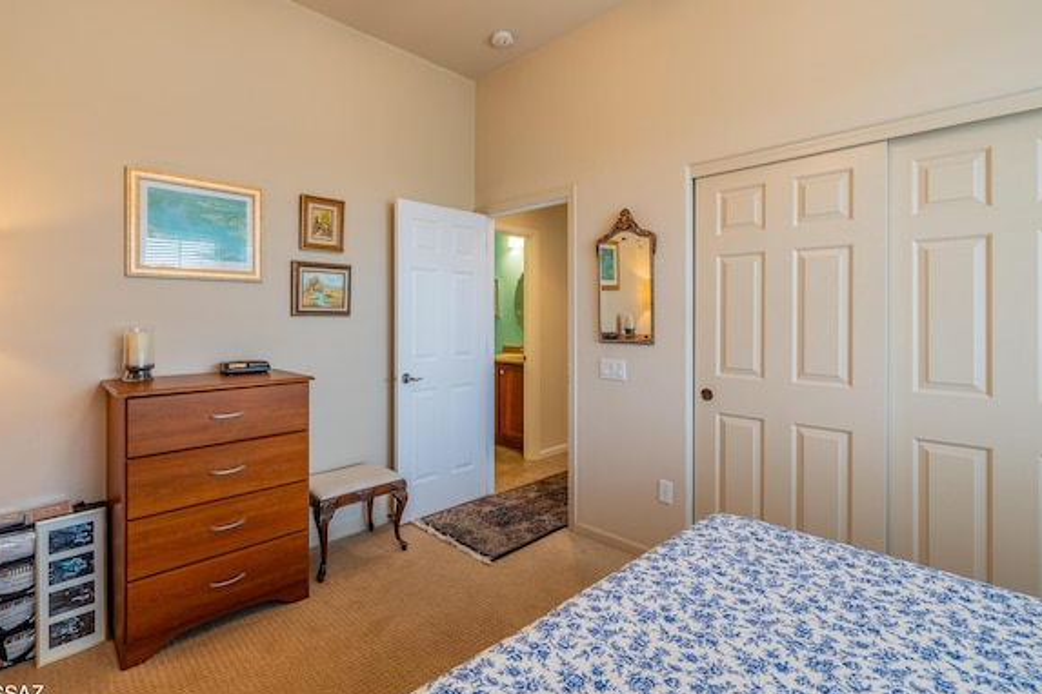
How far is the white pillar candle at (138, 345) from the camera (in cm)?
223.2
